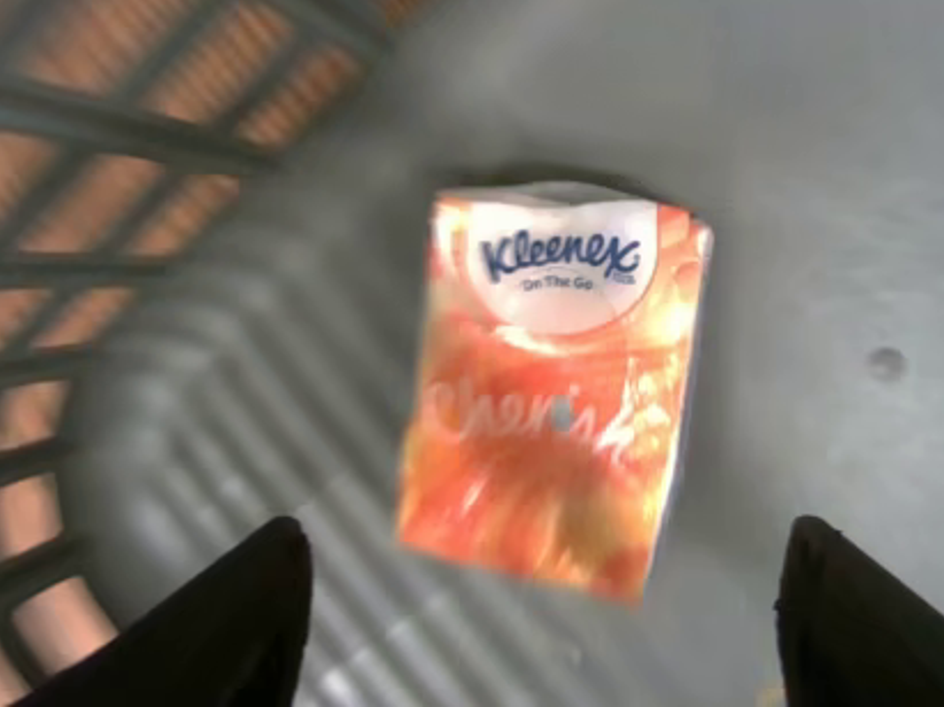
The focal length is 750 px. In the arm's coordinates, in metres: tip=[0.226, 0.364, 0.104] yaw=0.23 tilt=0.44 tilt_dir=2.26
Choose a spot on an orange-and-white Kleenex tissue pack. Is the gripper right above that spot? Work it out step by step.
Orange-and-white Kleenex tissue pack: at (566, 274)
Where the gripper would land: (586, 448)
Gap right in the image: about -0.005 m
Gap up in the image: about 0.034 m
Image right, in the arm's axes = (cos(yaw), sin(yaw)) = (cos(0.23), sin(0.23)) = (0.974, 0.228)
Image up, in the arm's axes = (-sin(yaw), cos(yaw)) = (-0.228, 0.974)
Move = gap right * image right + gap up * image up = -0.005 * (0.974, 0.228) + 0.034 * (-0.228, 0.974) = (-0.013, 0.032) m
Target = tip + move = (0.226, 0.364) + (-0.013, 0.032) = (0.213, 0.396) m
Distance to move = sqrt((-0.013)^2 + 0.032^2) = 0.035 m
Lined up (within 0.02 m)? 0.035 >= 0.02, so no
